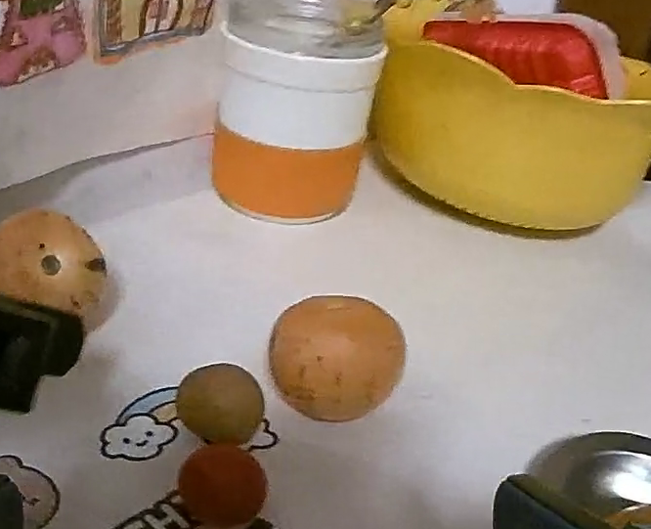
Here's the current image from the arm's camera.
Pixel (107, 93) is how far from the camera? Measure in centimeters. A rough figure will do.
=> 32 cm
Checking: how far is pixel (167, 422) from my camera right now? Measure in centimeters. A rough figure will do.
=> 24 cm
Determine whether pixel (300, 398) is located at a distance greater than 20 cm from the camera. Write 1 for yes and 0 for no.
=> 1
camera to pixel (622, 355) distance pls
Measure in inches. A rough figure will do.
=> 13 in
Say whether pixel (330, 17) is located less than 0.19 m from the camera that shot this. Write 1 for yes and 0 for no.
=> 0
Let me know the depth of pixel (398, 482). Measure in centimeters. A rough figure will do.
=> 23 cm
